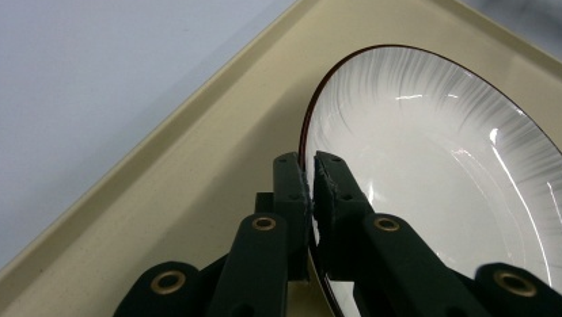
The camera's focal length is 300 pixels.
Operator: How much distance lies between the spot at x=439, y=165 and the spot at x=283, y=203, point to point?
A. 0.239 m
B. 0.148 m
Robot: B
Operator: How much distance lies between the spot at x=413, y=86 and the spot at x=376, y=283, point to point?
A. 0.159 m
B. 0.072 m
C. 0.107 m
Robot: A
Operator: How much distance lies between the spot at x=406, y=22 and the spot at x=25, y=148, point to point?
A. 0.280 m
B. 0.110 m
C. 0.069 m
D. 0.175 m
Robot: A
Operator: i need the depth for the spot at x=283, y=203
A. 0.079 m
B. 0.044 m
C. 0.024 m
Robot: A
Operator: Does the spot at x=413, y=86 fall at a range of less than 0.1 m from the camera?
A. Yes
B. No
Robot: B
Operator: Camera-to-spot at x=439, y=165 range?
A. 0.122 m
B. 0.188 m
Robot: B
